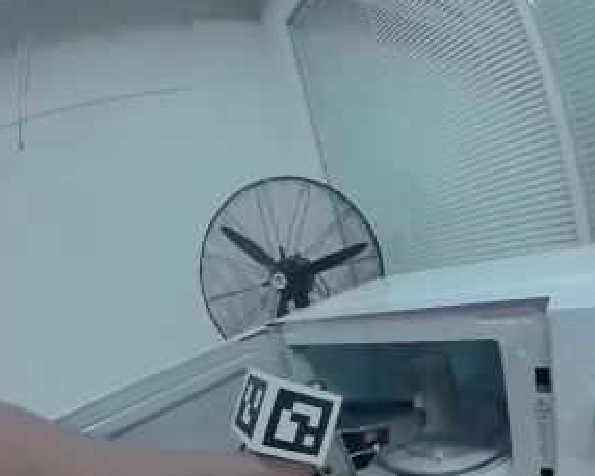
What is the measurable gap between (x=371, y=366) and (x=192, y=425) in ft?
1.035

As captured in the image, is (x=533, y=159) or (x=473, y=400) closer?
(x=473, y=400)

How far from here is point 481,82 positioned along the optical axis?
2.603 feet

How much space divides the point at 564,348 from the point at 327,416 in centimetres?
19.7

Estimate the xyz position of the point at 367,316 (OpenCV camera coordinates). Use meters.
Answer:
(0.066, 0.076, 0.297)

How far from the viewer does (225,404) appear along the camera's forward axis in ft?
1.180

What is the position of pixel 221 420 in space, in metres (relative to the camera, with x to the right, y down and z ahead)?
(-0.104, 0.215, 0.353)

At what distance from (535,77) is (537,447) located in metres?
0.860

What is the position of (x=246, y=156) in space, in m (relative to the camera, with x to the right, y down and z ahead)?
(-0.267, -0.418, 1.723)

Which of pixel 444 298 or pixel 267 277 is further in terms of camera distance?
pixel 267 277

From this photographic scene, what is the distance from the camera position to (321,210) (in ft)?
4.067

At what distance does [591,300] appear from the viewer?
0.435 ft

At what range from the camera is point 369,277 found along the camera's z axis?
3.847 feet

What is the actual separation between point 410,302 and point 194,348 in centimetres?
136.4

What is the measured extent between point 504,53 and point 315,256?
94.6cm

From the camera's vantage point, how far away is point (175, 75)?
1697 millimetres

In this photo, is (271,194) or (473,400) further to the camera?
(271,194)

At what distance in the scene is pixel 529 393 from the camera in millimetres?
178

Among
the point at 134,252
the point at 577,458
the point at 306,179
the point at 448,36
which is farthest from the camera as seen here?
the point at 134,252

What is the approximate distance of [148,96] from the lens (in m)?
1.626

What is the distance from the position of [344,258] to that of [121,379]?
3.616 feet

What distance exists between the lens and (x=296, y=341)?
1.294ft

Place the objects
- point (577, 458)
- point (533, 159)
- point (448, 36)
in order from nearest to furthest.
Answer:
point (577, 458), point (533, 159), point (448, 36)
